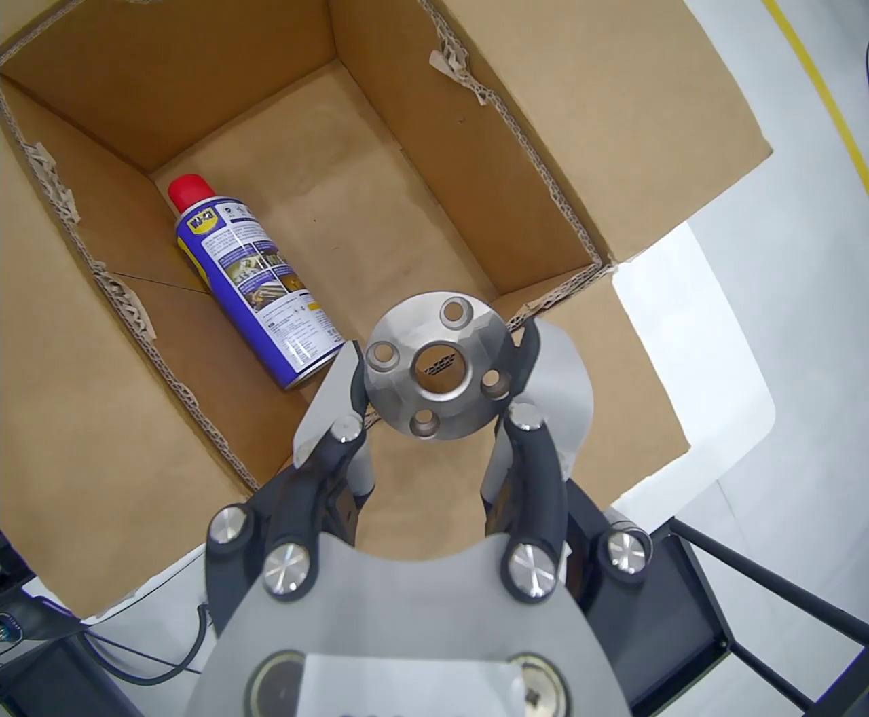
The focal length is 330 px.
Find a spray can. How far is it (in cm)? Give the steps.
Location: (253, 285)
Opposite edges: (215, 297), (279, 251)
Size in the image = sqrt((279 - 215)^2 + (297 - 251)^2) = 79 px
Real size ≈ 6.2 cm
Depth = focal length * real size / size in the image = 330 * 6.2 / 79 = 25.9 cm
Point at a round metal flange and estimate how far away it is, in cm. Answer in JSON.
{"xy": [470, 415], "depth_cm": 11.3}
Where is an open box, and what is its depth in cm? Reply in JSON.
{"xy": [202, 69], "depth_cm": 23.9}
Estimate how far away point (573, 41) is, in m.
0.160
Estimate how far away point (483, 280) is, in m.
0.330
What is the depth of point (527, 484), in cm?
7.0
